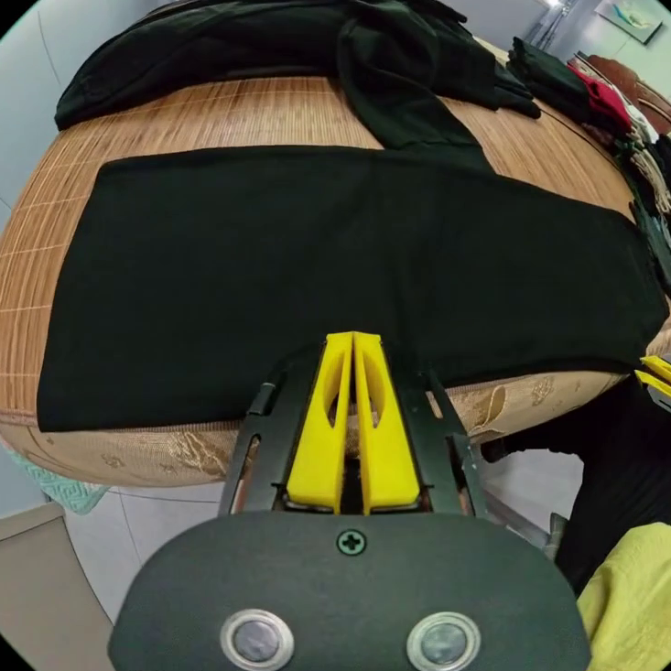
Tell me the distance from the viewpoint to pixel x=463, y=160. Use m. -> 0.289 meters
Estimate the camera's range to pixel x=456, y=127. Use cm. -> 29.8 centimeters
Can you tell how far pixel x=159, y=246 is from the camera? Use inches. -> 8.2 inches
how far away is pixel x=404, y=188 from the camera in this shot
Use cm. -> 25.9 centimeters
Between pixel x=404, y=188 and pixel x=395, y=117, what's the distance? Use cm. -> 15.9 centimeters
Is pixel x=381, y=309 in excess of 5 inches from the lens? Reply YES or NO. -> YES
